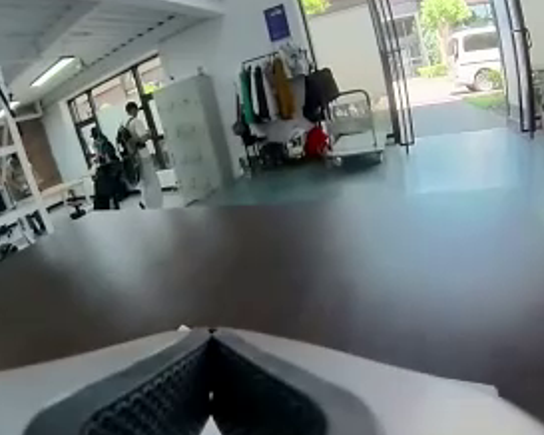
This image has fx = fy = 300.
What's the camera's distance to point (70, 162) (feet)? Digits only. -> 16.5
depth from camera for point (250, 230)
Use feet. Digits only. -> 2.0
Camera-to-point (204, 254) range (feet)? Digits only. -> 1.8
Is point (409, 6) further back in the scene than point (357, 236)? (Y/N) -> Y
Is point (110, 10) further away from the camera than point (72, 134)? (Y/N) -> N
